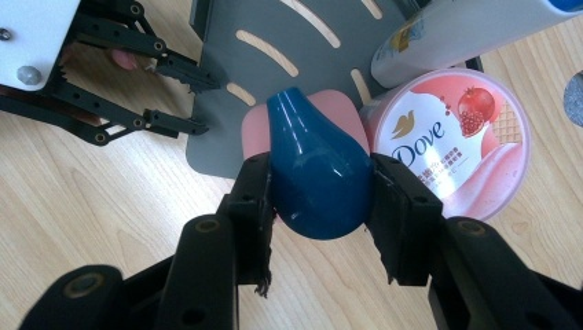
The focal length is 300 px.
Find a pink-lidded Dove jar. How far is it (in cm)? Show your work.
Position in the image: (446, 145)
Edge pixels: (402, 85), (516, 189)
Size in the image = √((516 - 402)² + (189 - 85)²) = 154 px
True size ≈ 9.4 cm
Depth = focal length × true size / size in the image = 300 × 9.4 / 154 = 18.3 cm
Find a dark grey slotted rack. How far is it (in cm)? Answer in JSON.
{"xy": [275, 28], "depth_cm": 22.8}
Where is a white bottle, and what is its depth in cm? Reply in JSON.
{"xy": [469, 33], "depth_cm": 12.6}
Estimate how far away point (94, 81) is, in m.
0.225
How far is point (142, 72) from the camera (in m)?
0.226
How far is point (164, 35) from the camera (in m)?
0.224
